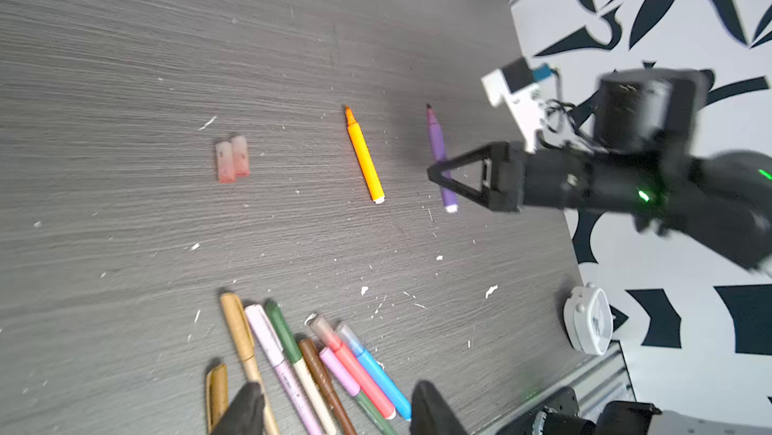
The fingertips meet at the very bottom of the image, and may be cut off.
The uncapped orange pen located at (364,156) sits 0.371 meters from the gripper's fingertips.
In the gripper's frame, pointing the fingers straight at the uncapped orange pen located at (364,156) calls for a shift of 0.042 meters to the right and 0.069 meters down.
